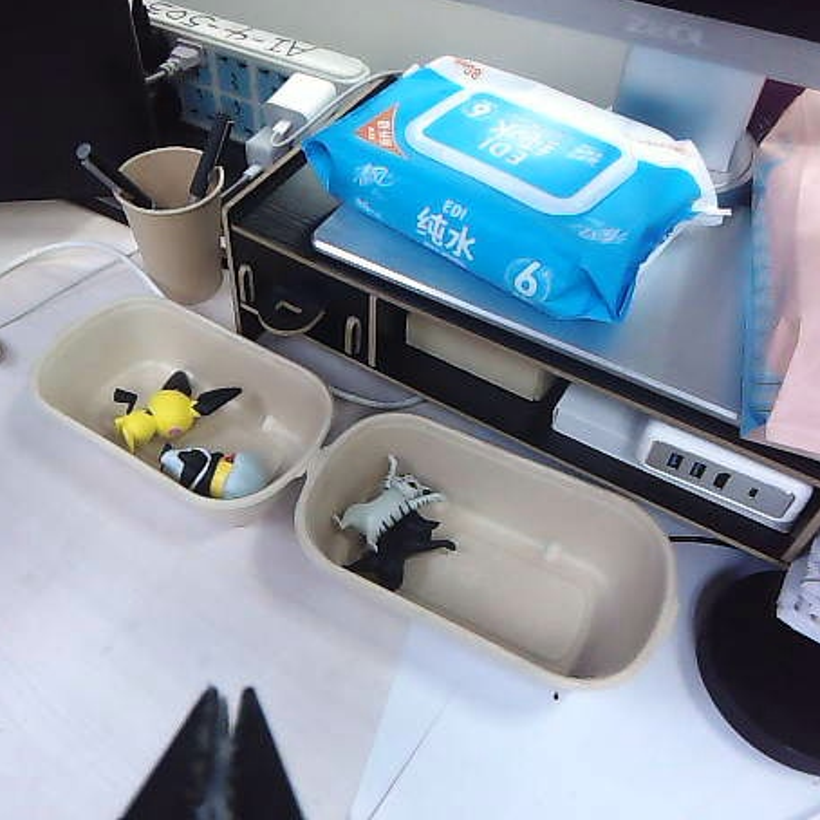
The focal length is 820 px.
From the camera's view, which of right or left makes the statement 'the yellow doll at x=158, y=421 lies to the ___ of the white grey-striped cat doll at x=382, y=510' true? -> Left
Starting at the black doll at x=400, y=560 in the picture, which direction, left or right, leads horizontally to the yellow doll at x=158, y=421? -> Left
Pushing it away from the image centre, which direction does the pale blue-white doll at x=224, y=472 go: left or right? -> Left
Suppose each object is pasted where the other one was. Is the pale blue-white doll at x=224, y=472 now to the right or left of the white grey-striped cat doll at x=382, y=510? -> Right
